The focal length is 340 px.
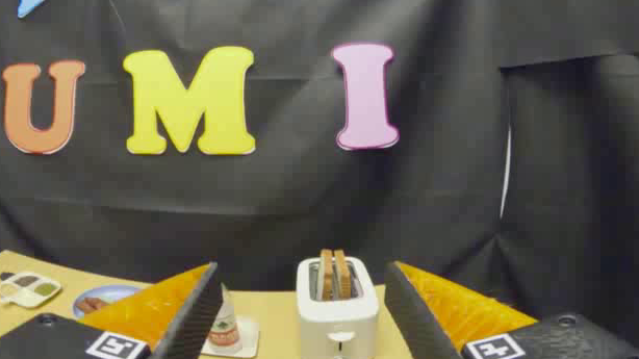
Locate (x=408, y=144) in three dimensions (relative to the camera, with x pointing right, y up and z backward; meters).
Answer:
(0.237, 0.103, -0.868)

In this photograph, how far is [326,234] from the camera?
2.888 feet

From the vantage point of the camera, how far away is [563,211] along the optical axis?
666 millimetres

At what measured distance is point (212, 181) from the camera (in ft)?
2.664

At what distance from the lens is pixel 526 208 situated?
2.621ft

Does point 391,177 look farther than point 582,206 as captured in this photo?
Yes

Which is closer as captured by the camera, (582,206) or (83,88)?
(582,206)

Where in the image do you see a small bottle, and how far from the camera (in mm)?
(224, 324), 473 mm

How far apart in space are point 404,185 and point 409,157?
8.7 cm

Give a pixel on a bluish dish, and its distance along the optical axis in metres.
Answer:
[102,293], 0.605 metres

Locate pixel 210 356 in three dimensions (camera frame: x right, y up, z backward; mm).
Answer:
(-183, -373, -491)

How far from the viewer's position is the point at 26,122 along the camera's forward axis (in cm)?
69.0

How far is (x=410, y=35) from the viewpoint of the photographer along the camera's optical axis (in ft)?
2.611

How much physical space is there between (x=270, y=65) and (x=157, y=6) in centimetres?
37.9

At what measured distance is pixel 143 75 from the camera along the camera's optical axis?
74.0 cm

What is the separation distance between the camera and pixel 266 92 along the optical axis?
79.6cm

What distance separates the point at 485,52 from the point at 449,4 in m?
0.195

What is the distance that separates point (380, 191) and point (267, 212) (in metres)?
0.298
